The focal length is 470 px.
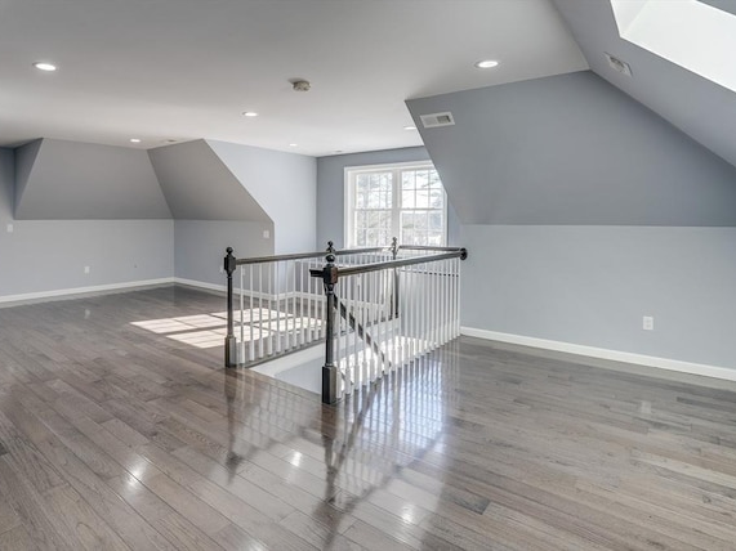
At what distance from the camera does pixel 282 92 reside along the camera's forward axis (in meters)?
4.00

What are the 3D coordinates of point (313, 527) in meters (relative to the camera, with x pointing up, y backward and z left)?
(-1.08, -2.01, 0.23)

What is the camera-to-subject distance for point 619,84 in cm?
324

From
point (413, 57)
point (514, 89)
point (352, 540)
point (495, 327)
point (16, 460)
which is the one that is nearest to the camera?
point (352, 540)

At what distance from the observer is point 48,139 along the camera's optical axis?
20.8 ft

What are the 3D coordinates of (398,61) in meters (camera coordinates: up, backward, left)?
(1.47, -3.21, -0.21)

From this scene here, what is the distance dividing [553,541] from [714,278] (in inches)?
128

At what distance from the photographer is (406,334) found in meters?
4.47

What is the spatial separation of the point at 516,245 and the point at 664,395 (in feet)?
6.60

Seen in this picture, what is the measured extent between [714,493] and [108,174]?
8.16m

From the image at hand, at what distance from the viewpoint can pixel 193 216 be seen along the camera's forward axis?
869 centimetres

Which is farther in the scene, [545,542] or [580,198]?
[580,198]

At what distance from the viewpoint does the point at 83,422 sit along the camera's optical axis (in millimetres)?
2988

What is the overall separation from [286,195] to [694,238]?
5.55 metres

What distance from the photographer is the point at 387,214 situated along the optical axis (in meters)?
7.21

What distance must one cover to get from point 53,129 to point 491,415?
6.00 metres

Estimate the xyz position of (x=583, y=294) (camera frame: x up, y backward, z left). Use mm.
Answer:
(-185, -4684, -2134)

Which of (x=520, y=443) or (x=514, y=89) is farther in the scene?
(x=514, y=89)

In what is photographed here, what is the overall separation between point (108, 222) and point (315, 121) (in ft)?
17.0

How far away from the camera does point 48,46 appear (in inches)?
117

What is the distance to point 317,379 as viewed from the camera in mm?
4678

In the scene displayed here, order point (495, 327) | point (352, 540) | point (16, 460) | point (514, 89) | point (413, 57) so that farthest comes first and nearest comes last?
point (495, 327) > point (514, 89) > point (413, 57) > point (16, 460) > point (352, 540)

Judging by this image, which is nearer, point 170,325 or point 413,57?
point 413,57
